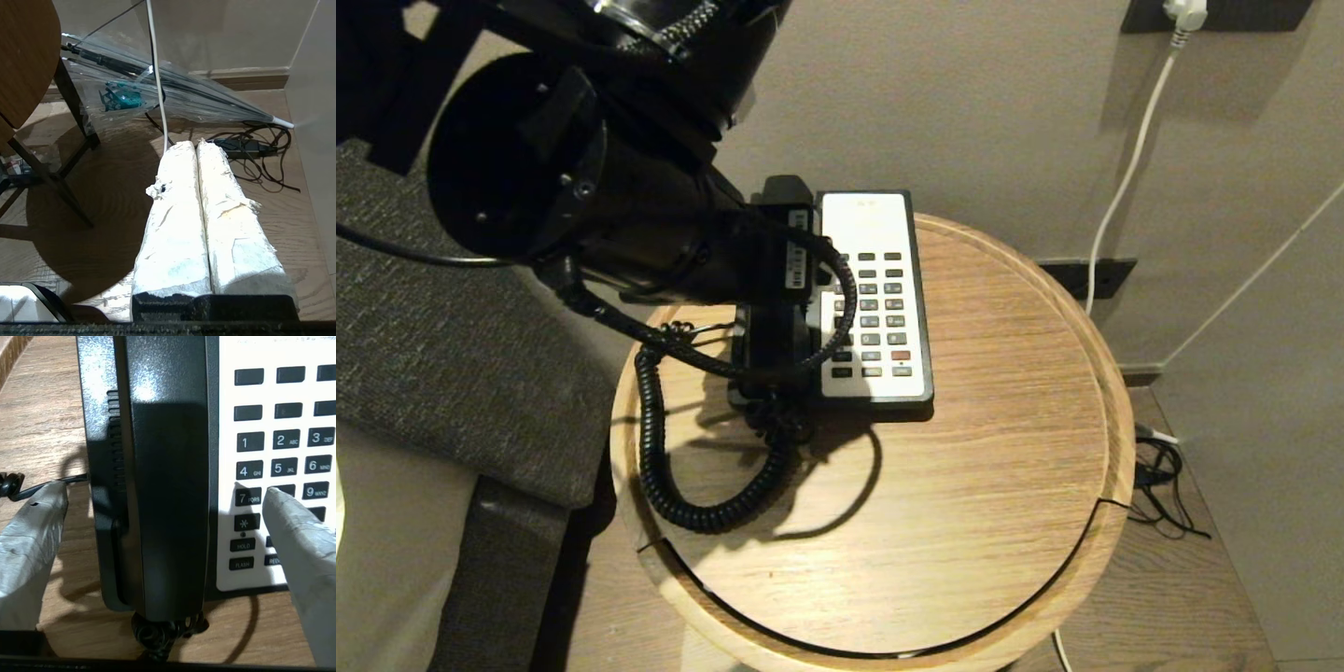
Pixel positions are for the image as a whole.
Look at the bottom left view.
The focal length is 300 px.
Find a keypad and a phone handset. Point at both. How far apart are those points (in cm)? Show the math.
Keypad: pixel (279, 467), depth: about 16.6 cm
Phone handset: pixel (164, 476), depth: about 12.4 cm
Offset in the image plane: about 6.9 cm
Depth offset = 16.6 - 12.4 = 4.2 cm
Total distance = sqrt(offset in the image plane^2 + depth offset^2) = sqrt(6.9^2 + 4.2^2) = 8.1 cm
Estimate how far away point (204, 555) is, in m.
0.14
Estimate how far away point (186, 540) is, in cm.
13.5
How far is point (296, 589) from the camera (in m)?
0.11
